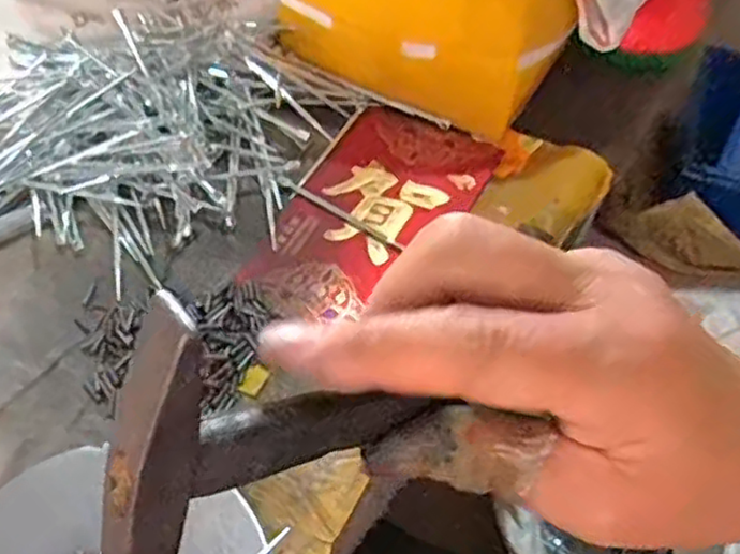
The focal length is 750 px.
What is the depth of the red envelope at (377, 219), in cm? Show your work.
Opposite edges: (437, 126), (281, 317)
Real size ≈ 13.4 cm
Apparent size = √((437 − 281)² + (317 − 126)²) = 247 px
Depth = focal length × real size ÷ apparent size = 750 × 13.4 ÷ 247 = 40.7 cm
